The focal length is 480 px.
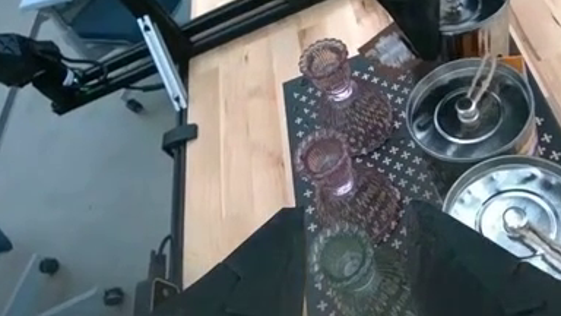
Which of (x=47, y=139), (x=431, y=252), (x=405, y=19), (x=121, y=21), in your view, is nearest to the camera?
(x=431, y=252)

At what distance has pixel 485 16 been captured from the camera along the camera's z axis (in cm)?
30.8

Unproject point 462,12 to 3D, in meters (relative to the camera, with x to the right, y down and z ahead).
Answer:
(0.125, -0.100, 0.311)

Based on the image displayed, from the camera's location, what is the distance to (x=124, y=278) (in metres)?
1.738

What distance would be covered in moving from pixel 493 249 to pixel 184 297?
50 mm

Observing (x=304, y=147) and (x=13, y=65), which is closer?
(x=304, y=147)

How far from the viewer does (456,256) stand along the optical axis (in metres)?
0.075

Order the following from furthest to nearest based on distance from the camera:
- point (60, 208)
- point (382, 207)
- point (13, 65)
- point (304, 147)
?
1. point (60, 208)
2. point (13, 65)
3. point (382, 207)
4. point (304, 147)

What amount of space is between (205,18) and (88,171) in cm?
155.0

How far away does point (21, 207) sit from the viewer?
2239mm

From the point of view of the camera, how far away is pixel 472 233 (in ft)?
0.277

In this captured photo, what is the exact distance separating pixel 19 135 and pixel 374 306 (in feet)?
8.871

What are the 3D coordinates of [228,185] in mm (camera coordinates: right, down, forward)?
(-68, 35, 638)

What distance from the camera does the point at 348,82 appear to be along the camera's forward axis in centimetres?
36.5

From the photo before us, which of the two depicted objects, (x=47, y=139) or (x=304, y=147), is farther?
(x=47, y=139)

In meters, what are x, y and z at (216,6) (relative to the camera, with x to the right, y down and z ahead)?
(-0.114, -0.275, 0.857)

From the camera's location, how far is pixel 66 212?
207.5 cm

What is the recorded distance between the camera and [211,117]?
721mm

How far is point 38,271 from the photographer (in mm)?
1892

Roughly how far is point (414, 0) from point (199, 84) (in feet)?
1.823

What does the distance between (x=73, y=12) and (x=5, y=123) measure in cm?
110.3

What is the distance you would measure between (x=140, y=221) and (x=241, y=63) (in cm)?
125.0

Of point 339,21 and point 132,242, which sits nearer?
point 339,21
